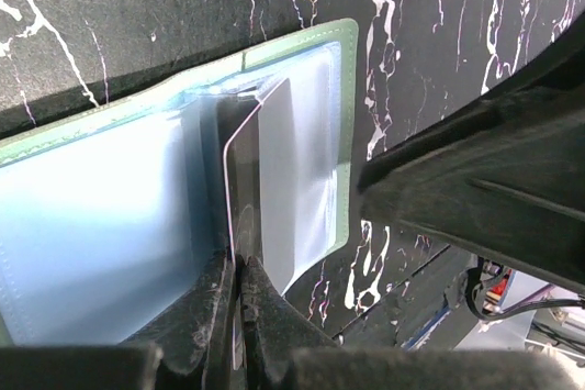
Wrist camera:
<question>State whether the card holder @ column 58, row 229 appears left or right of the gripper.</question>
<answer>left</answer>
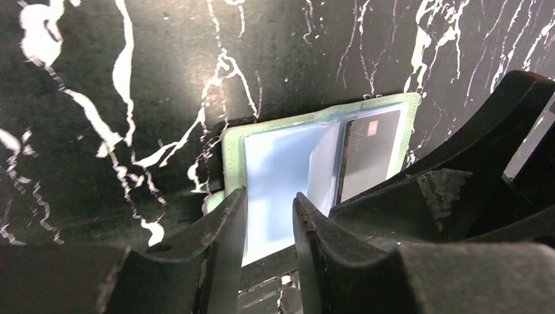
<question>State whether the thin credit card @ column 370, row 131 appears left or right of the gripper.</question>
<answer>right</answer>
